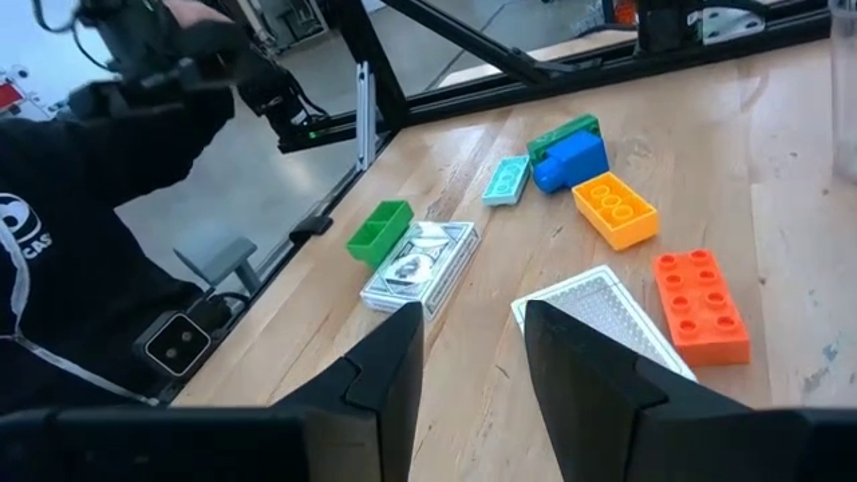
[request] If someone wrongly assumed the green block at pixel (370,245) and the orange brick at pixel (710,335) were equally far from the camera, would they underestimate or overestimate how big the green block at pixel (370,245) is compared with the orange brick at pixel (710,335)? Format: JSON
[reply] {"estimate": "underestimate"}
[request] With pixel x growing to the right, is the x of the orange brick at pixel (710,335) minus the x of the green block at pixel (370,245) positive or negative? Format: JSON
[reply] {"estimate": "positive"}
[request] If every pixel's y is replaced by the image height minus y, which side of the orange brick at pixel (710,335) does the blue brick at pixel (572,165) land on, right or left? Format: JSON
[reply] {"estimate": "left"}
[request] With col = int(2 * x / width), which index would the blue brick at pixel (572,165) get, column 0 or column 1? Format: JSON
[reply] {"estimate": "column 1"}
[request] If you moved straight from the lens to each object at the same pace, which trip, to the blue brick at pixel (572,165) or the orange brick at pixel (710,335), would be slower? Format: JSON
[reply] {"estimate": "the blue brick"}
